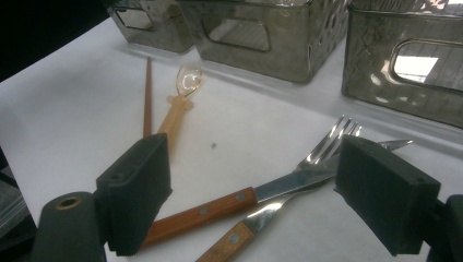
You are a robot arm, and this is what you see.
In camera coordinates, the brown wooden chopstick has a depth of 11.0 inches.
